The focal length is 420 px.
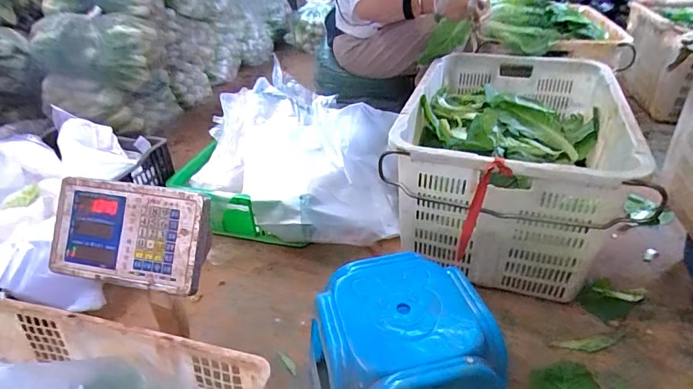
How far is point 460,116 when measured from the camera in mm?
1084

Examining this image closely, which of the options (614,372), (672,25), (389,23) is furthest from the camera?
(672,25)

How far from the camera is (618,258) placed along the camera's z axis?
106.8 cm

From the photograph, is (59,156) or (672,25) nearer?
(59,156)

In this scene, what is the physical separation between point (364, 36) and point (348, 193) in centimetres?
62.9

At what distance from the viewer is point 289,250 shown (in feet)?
3.581

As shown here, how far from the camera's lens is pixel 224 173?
1195 millimetres

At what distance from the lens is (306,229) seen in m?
1.028

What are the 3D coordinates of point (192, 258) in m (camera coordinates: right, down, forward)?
(-0.222, 0.092, 0.607)

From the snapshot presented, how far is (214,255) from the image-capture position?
3.600 feet

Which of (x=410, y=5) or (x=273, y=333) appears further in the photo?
(x=410, y=5)

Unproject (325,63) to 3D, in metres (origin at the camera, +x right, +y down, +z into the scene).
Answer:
(-0.085, -0.531, 1.708)

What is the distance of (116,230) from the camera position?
628 mm

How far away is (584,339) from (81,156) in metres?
1.242

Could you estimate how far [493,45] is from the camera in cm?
147.1

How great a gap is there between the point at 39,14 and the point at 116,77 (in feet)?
1.044

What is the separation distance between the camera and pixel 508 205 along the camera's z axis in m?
0.803

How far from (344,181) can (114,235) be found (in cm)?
63.1

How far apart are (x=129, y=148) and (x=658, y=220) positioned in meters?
1.470

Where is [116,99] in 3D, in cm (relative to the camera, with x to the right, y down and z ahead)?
(-82.5, -34.1, 151.9)

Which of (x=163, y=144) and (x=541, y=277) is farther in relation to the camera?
(x=163, y=144)

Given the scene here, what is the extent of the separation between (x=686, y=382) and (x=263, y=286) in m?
0.856

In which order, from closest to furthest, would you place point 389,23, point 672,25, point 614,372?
point 614,372 → point 389,23 → point 672,25
